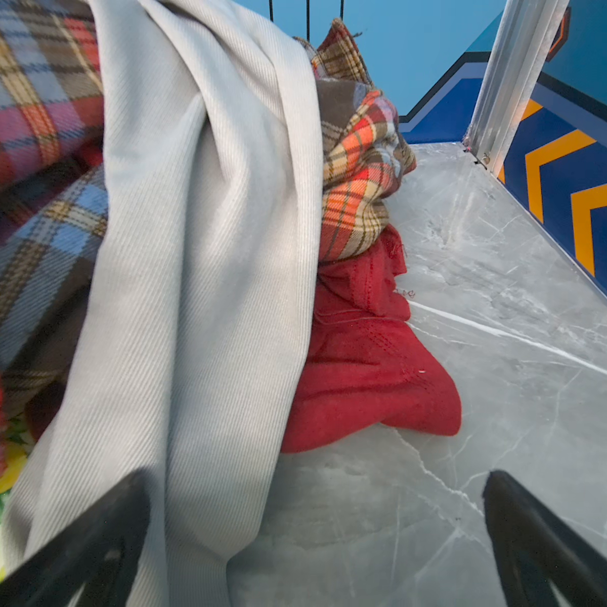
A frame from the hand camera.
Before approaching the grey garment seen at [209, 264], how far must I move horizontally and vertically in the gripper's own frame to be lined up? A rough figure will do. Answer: left 33 mm; up 46 mm
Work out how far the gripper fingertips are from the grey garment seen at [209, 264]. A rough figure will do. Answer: roughly 69 mm
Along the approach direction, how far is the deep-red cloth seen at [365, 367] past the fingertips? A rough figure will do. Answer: roughly 75 mm
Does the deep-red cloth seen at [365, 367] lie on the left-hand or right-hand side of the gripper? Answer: right
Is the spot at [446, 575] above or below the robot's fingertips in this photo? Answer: below
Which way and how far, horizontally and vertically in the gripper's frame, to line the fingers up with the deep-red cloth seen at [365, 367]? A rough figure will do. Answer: right 27 mm; down 21 mm
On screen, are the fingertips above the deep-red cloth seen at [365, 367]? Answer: no
